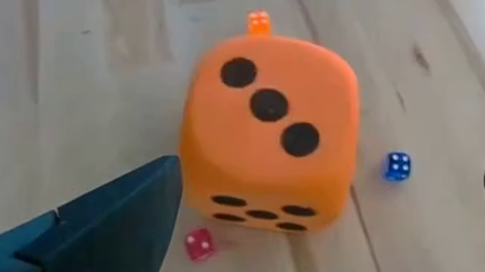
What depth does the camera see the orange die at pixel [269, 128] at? around 7.3 inches
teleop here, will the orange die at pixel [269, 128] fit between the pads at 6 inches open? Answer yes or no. yes
